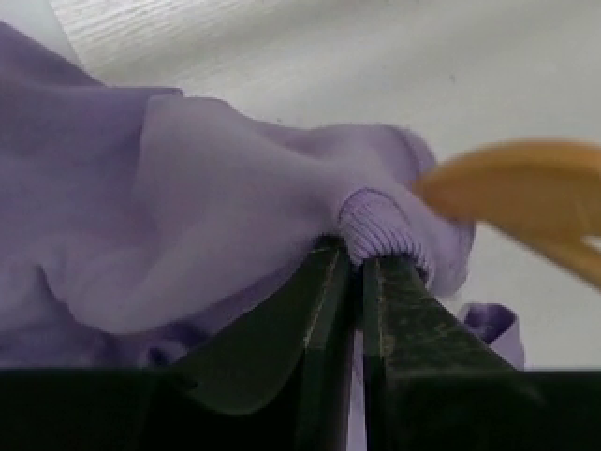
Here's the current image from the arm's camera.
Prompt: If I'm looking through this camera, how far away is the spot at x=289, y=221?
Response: Approx. 15.7 cm

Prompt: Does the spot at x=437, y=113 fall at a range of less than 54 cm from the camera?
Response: Yes

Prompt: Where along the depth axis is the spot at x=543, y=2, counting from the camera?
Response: Approx. 40.7 cm

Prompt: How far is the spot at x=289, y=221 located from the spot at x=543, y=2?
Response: Approx. 31.6 cm

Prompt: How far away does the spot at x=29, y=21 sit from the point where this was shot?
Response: Approx. 30.1 cm

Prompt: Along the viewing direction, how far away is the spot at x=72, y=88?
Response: Approx. 28.2 cm

